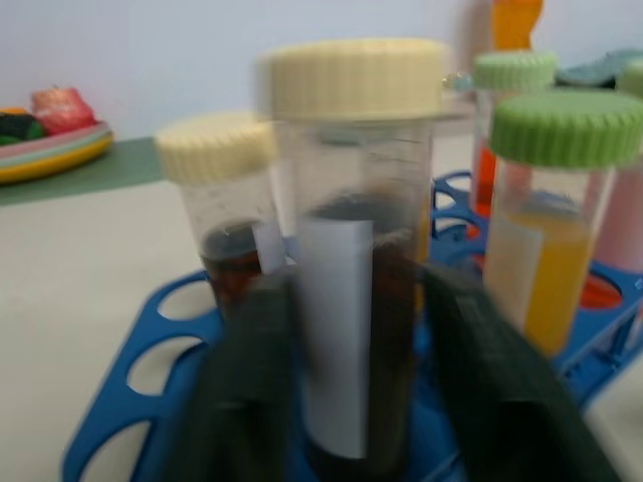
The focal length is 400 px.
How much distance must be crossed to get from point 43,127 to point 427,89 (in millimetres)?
607

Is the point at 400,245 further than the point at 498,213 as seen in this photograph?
No

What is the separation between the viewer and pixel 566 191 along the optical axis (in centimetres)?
9.6

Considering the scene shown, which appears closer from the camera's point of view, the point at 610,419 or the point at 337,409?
the point at 337,409

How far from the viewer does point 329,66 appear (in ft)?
0.221

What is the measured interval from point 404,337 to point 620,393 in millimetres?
135

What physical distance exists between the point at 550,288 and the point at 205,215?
101 mm

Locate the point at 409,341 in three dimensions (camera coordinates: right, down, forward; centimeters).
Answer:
(2.0, 2.2, 9.0)

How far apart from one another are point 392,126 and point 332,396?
0.201 ft

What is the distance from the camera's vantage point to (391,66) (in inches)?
2.64

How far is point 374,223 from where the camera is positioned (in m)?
0.079

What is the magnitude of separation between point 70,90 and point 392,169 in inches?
25.21

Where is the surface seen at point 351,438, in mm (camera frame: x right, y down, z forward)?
(8, 47, 96)

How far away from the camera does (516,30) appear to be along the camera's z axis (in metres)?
0.534

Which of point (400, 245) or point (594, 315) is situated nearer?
point (400, 245)

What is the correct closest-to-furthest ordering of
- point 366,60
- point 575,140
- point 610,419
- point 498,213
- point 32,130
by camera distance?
point 366,60 < point 575,140 < point 498,213 < point 610,419 < point 32,130

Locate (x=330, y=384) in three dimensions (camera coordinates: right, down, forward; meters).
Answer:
(0.003, 0.033, 0.092)

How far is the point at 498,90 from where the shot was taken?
17.2 centimetres

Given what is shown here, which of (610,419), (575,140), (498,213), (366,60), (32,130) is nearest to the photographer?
(366,60)

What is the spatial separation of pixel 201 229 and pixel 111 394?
6.1cm

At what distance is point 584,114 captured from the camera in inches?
3.41

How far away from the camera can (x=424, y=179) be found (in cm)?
8.8

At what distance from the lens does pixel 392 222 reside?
81 millimetres
